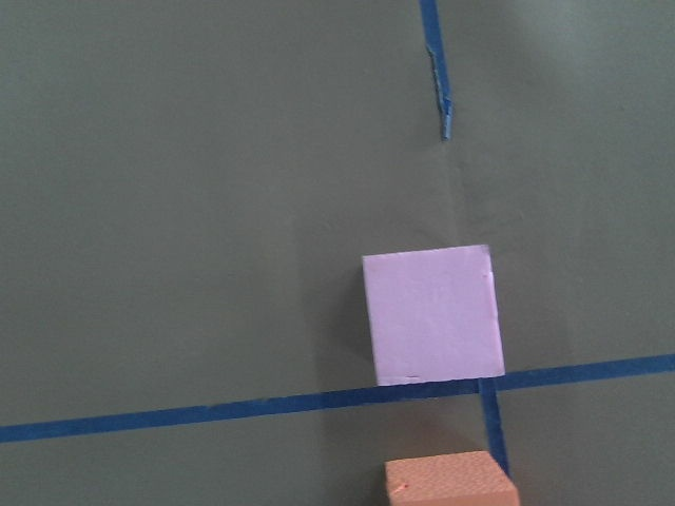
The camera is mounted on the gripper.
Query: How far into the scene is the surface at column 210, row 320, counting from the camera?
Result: 0.314 m
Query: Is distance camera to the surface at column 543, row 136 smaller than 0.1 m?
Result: no
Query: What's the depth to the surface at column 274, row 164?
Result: 0.315 m
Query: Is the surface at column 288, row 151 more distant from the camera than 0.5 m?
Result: no
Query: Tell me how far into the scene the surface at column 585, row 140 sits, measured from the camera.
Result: 0.302 m
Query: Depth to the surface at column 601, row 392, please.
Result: 0.292 m
